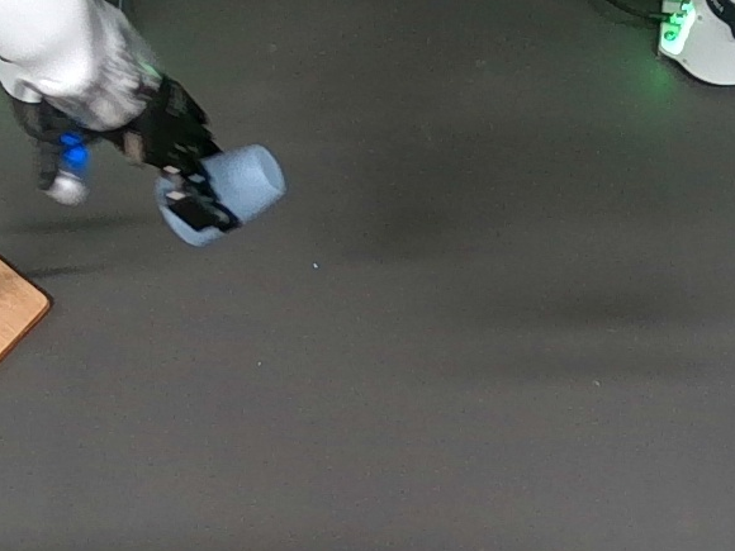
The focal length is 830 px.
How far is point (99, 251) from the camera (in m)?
1.173
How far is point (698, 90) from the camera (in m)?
1.226
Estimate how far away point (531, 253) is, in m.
1.145
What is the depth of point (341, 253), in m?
1.158
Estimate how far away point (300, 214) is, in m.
1.184
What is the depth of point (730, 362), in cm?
107.6
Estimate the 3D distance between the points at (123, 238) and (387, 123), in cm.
41.7
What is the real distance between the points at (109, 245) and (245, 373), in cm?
28.0
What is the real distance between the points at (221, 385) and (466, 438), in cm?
33.1
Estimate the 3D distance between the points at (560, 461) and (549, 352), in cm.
14.6
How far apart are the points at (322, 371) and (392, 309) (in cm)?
12.8
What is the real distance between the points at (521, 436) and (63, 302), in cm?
64.8
